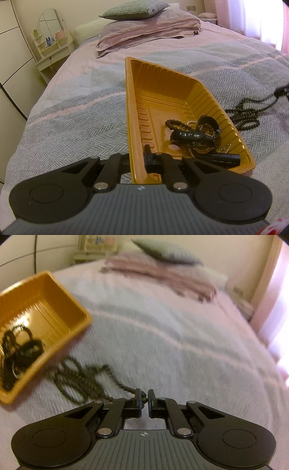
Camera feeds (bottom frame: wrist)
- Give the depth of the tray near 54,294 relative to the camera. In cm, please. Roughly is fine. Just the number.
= 26
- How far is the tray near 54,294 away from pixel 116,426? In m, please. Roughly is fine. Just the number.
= 0.36
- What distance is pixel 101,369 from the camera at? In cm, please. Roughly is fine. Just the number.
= 23
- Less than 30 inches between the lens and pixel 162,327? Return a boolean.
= True
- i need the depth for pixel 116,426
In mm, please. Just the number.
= 60
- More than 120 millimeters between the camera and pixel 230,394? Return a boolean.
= True
